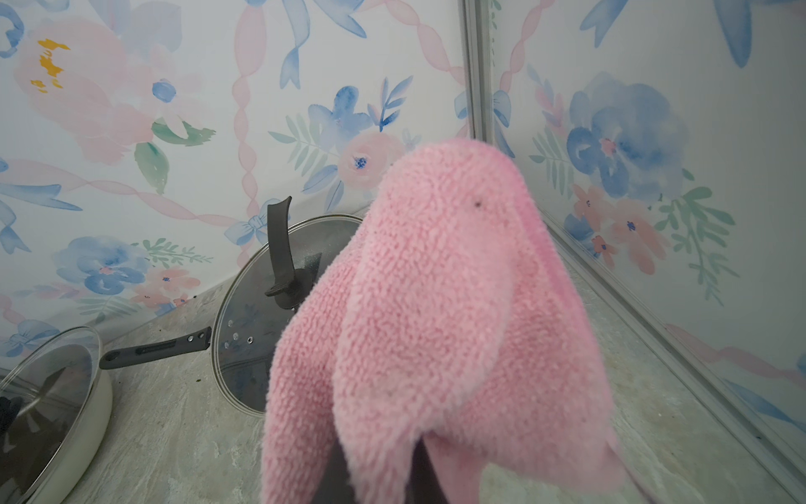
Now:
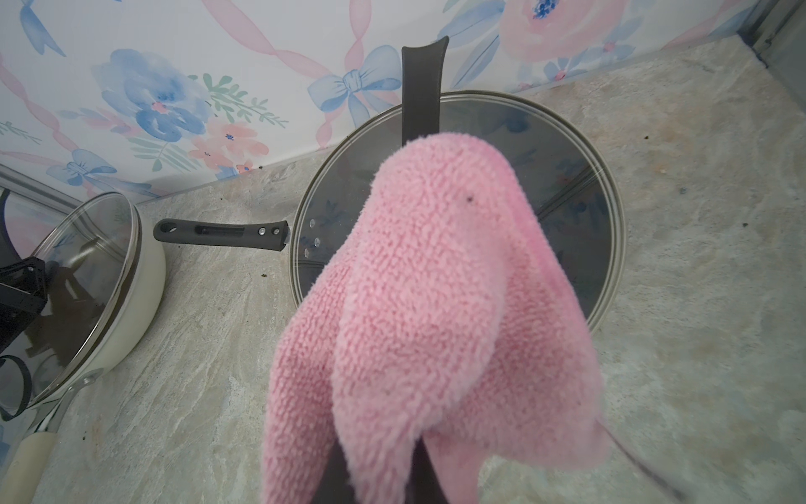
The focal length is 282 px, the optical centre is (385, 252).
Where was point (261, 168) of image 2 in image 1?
[195, 297]
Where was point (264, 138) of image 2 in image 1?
[194, 274]
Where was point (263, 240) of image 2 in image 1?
[192, 345]
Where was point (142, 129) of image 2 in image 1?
[89, 290]
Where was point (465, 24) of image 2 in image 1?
[317, 180]
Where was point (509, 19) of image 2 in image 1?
[344, 171]
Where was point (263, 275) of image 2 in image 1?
[198, 380]
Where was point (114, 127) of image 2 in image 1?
[64, 294]
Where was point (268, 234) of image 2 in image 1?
[196, 339]
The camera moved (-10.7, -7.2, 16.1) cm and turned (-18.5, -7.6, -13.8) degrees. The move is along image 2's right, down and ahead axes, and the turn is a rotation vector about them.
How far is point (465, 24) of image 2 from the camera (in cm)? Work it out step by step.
Match in image 1: (317, 180)
Lens distortion: small, but non-square pixels can throw off triangulation
Estimated depth ≈ 36.0 cm
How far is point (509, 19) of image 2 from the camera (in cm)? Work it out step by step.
Match in image 1: (344, 171)
Lens distortion: small, but non-square pixels can throw off triangulation
Estimated depth ≈ 35.6 cm
